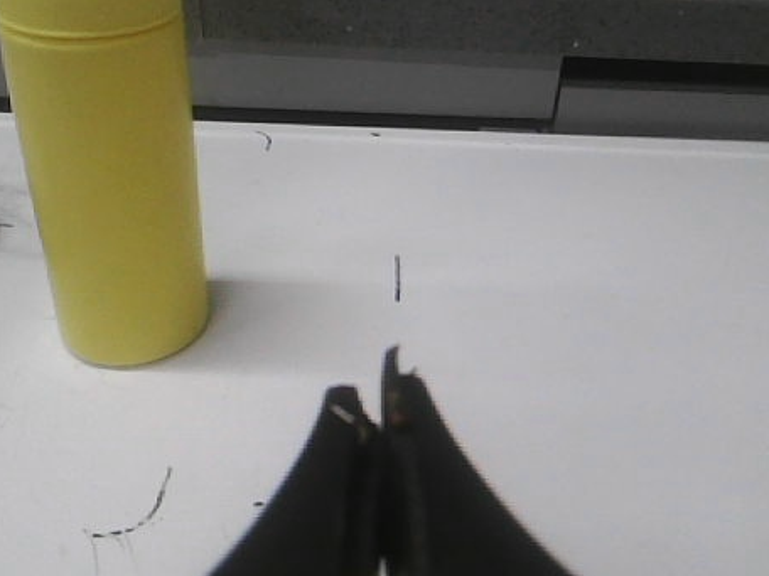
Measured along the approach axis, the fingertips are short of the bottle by 7.1 in.
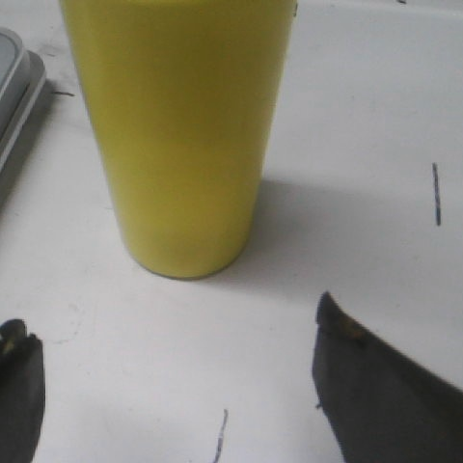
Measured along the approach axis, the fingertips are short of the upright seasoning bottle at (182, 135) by 1.5 in.
